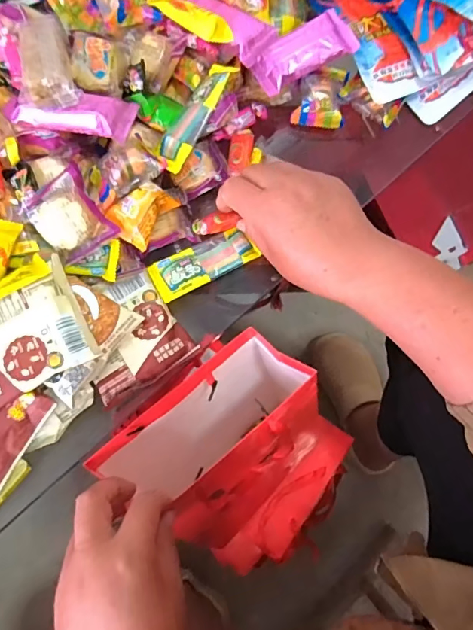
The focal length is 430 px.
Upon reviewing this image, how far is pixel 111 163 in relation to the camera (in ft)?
1.139

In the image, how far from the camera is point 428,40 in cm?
38.8

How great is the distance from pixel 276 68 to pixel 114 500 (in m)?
0.388

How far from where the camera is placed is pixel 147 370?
0.351 m

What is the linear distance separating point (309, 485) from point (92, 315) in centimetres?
39.0

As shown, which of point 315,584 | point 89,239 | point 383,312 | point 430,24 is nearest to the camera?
point 383,312

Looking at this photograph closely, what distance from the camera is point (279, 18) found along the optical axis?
40.2 cm

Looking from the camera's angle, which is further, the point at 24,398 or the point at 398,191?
the point at 398,191

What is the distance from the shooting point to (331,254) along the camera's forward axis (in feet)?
1.017

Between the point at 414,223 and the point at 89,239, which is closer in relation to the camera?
the point at 89,239

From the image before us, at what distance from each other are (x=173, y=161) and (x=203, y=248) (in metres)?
0.077

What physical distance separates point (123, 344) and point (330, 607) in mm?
669

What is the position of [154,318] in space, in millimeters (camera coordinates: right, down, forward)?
(-69, 3, 360)

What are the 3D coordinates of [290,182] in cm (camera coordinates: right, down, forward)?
(4.0, -10.0, 32.3)

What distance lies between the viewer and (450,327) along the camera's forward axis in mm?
290

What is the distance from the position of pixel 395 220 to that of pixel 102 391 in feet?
2.197

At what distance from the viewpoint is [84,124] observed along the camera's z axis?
0.337 metres

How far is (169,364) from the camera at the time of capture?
0.356 metres

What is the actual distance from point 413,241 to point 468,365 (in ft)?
1.916

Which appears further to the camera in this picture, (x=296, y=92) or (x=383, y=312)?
(x=296, y=92)

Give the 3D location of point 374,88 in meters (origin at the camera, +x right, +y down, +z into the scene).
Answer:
(0.126, -0.206, 0.389)

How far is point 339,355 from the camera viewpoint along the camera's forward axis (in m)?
0.760

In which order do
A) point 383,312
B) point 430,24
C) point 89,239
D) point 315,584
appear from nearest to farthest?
1. point 383,312
2. point 89,239
3. point 430,24
4. point 315,584
